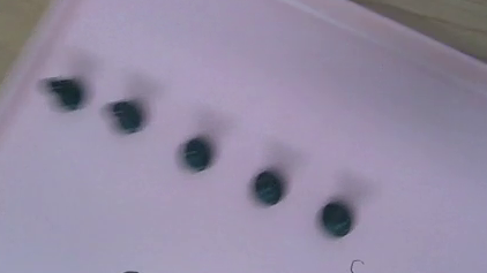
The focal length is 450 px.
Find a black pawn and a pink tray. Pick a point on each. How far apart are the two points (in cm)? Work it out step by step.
Black pawn: at (336, 217), depth: about 19.9 cm
Pink tray: at (474, 179), depth: about 20.2 cm
Difference across the image: about 6.5 cm
Depth difference = 20.2 - 19.9 = 0.3 cm
Total distance = sqrt(difference across the image^2 + depth difference^2) = sqrt(6.5^2 + 0.3^2) = 6.5 cm
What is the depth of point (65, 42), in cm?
22.6
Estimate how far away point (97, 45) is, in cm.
22.5
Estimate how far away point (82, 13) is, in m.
0.227
